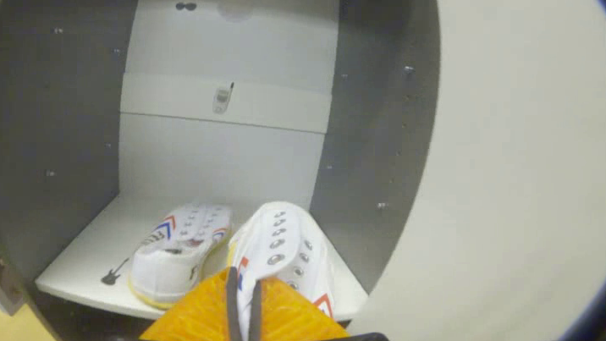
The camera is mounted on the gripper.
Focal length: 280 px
the open shoe cabinet @ x=53, y=98 z-depth: 6.9 inches.
the small metal fitting @ x=223, y=98 z-depth: 15.7 inches.
pixel x=198, y=299 z-depth: 4.2 inches.
pixel x=377, y=79 z-depth: 12.3 inches.
pixel x=366, y=288 z-depth: 11.3 inches.
pixel x=276, y=27 z-depth: 15.4 inches.
